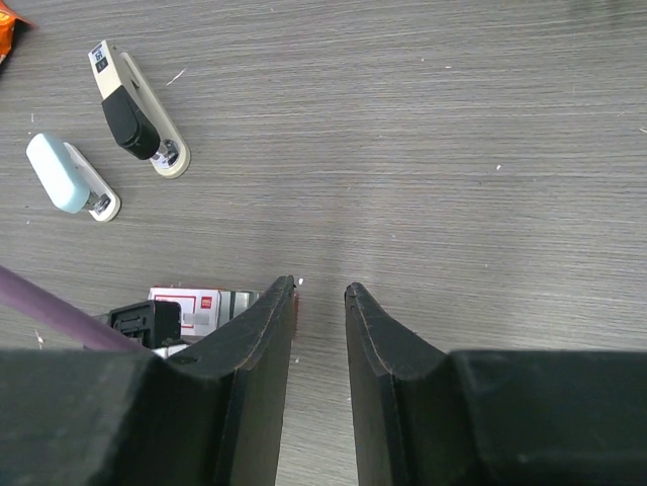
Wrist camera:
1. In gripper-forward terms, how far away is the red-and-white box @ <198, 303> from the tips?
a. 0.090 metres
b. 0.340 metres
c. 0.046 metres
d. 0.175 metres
a
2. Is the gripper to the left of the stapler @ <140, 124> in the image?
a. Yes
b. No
b
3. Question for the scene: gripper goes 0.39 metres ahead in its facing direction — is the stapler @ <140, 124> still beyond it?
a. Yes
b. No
b
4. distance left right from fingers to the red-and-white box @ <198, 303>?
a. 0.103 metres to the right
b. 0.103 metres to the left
b
